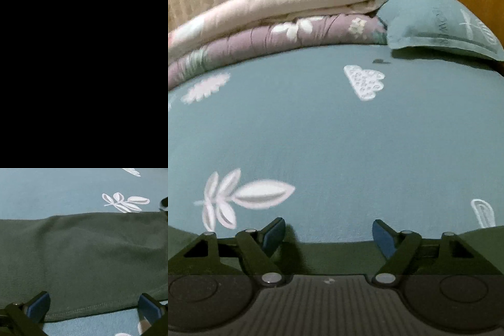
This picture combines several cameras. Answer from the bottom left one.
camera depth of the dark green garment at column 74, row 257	185 mm
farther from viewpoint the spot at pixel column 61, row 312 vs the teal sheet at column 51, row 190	The teal sheet at column 51, row 190
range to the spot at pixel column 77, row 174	390 mm
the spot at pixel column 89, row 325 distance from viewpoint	136 mm
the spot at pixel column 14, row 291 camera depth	143 mm
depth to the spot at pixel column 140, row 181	446 mm
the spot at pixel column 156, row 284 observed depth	172 mm
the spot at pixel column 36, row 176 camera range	352 mm
